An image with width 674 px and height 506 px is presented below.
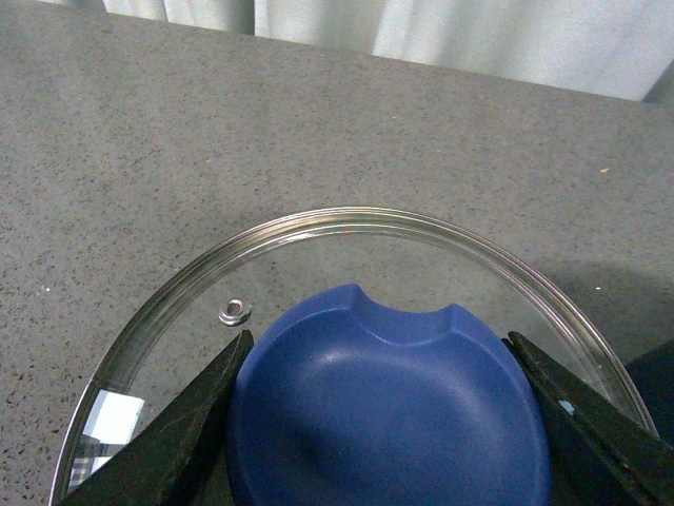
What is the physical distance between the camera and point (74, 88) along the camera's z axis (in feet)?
1.265

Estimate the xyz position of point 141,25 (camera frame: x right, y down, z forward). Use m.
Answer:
(-0.213, -0.256, 0.456)

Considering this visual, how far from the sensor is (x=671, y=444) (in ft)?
0.694

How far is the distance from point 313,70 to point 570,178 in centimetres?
26.2

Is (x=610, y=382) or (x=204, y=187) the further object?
(x=204, y=187)

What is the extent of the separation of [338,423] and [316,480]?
0.036 ft

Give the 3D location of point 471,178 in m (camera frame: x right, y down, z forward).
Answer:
(0.109, -0.065, 0.337)

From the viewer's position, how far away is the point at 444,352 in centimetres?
8.5

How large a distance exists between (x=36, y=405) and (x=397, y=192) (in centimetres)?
26.2

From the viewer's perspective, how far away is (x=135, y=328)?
13.1 centimetres

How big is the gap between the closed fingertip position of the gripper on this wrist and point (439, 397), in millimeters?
22

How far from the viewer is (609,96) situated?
1.395ft

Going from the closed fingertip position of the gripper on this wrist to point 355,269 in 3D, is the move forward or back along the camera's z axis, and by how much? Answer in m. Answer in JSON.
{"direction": "forward", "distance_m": 0.161}

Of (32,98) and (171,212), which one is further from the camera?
(32,98)

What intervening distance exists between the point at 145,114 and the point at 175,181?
97 millimetres

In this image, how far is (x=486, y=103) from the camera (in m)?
0.404

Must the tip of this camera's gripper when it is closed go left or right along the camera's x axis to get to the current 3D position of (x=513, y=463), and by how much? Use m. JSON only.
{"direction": "right", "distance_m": 0.023}

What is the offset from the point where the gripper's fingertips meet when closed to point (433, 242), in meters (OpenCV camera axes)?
(0.027, -0.027, 0.052)

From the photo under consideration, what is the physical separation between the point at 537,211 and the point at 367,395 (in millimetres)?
283

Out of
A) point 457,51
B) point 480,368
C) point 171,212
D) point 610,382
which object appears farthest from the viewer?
point 457,51

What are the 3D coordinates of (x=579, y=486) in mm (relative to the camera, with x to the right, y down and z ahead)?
(43, 40, 73)

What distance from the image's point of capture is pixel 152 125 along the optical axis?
0.358m

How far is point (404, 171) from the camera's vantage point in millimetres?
338

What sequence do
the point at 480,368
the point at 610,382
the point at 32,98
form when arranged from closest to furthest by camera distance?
the point at 480,368
the point at 610,382
the point at 32,98

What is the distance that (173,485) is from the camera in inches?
2.38

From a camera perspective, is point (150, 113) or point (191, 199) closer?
point (191, 199)

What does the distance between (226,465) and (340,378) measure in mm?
27
